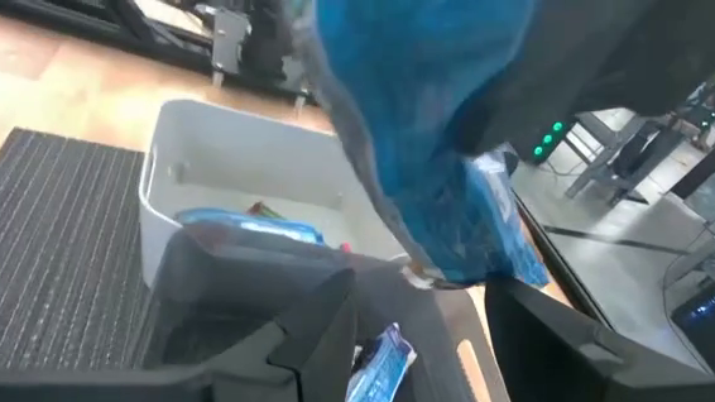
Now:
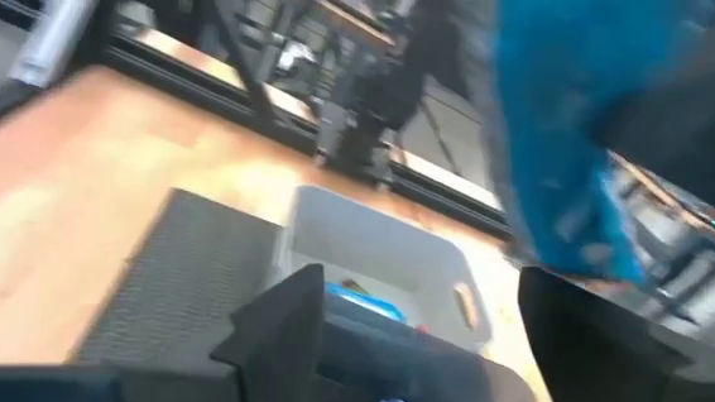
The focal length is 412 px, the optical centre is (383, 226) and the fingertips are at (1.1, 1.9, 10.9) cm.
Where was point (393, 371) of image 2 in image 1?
[309, 295]
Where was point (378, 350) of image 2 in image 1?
[288, 277]
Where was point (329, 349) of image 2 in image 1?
[223, 284]
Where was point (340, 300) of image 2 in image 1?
[238, 229]
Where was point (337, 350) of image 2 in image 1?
[237, 284]
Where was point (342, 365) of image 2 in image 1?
[244, 299]
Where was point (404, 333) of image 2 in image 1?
[320, 254]
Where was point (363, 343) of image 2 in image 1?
[270, 272]
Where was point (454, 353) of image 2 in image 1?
[379, 267]
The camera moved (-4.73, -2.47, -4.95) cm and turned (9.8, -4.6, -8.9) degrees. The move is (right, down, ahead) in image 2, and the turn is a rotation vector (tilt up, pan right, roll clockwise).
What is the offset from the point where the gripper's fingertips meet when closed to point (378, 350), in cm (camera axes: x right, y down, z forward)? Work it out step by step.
In image 1: (288, 277)
Lens distortion: small
Corrected for the turn = (288, 277) rotated by (-9.8, 4.6, 8.9) degrees = (307, 336)
Disparity in x = 307 − 378 = -71 px
Pixels from centre = 307 − 383 = -76 px
Depth = (focal length × move right − pixels from centre × move ahead) / disparity = (412 × (-4.73) − (-76) × (-4.95)) / (-71) = (-1948.76 − 376.2) / (-71) = -2324.96 / (-71) = 32.7 cm
Right of the camera = (x − centre x) × depth / focal length = (378 − 383) × 32.7 / 412 = -0.4 cm
Down from the camera = (y − centre y) × depth / focal length = (350 − 226) × 32.7 / 412 = 9.8 cm
Offset = (right, down, depth) − fingertips = (-0.4, 9.8, 32.7) − (1.1, 1.9, 10.9) = (-1.5, 7.9, 21.8) cm
Between the fingers? no
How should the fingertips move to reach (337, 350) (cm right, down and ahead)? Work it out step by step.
In image 1: (237, 284)
Lens distortion: small
Corrected for the turn = (237, 284) rotated by (-9.8, 4.6, 8.9) degrees = (256, 334)
Disparity in x = 256 − 337 = -81 px
Pixels from centre = 256 − 383 = -127 px
Depth = (focal length × move right − pixels from centre × move ahead) / disparity = (412 × (-4.73) − (-127) × (-4.95)) / (-81) = (-1948.76 − 628.65) / (-81) = -2577.41 / (-81) = 31.8 cm
Right of the camera = (x − centre x) × depth / focal length = (337 − 383) × 31.8 / 412 = -3.6 cm
Down from the camera = (y − centre y) × depth / focal length = (350 − 226) × 31.8 / 412 = 9.6 cm
Offset = (right, down, depth) − fingertips = (-3.6, 9.6, 31.8) − (1.1, 1.9, 10.9) = (-4.7, 7.7, 20.9) cm
Between the fingers? no
